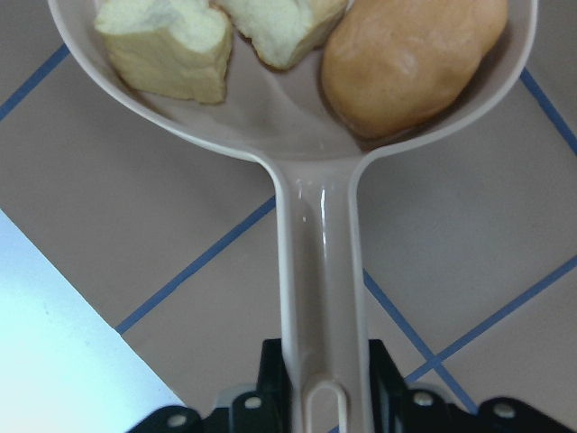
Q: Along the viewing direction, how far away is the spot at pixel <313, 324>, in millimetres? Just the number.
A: 143
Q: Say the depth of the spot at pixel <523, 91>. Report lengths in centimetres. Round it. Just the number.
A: 39
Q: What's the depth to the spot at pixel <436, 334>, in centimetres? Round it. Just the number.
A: 43
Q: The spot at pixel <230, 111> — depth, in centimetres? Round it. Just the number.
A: 23
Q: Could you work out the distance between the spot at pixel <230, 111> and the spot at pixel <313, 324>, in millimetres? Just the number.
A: 131
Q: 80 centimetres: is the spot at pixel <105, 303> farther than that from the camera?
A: No
